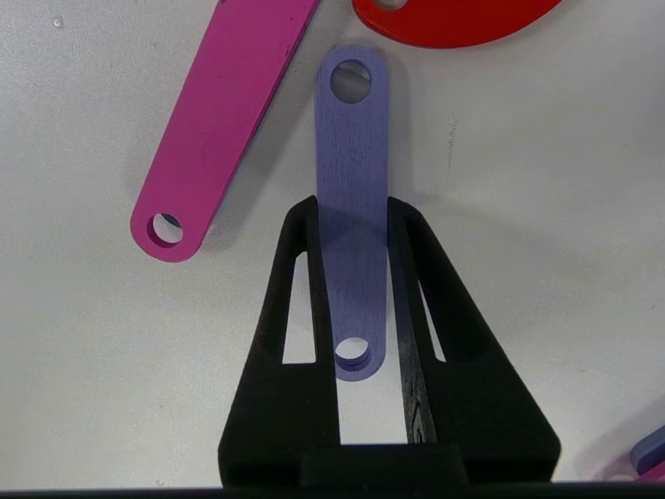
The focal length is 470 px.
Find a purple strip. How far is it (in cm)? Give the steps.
Pixel: (351, 193)
Endpoints: (351, 44), (351, 381)
Size in pixels = 381 − 44 = 337 px
Real size ≈ 8.8 cm
Depth = focal length × real size / size in pixels = 470 × 8.8 / 337 = 12.3 cm
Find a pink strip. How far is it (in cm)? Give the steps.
Pixel: (222, 111)
Endpoints: (183, 87), (258, 123)
Size in pixels = √((258 − 183)² + (123 − 87)²) = 83 px
Real size ≈ 2.0 cm
Depth = focal length × real size / size in pixels = 470 × 2.0 / 83 = 11.3 cm
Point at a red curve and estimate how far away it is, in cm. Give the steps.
Pixel: (462, 7)
Endpoints: (354, 11), (549, 11)
Size in pixels = 549 − 354 = 195 px
Real size ≈ 4.4 cm
Depth = focal length × real size / size in pixels = 470 × 4.4 / 195 = 10.6 cm
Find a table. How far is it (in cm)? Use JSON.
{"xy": [587, 193], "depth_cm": 12.5}
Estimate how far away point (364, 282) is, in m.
0.121
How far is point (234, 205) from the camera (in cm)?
13.3
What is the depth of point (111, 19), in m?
0.119
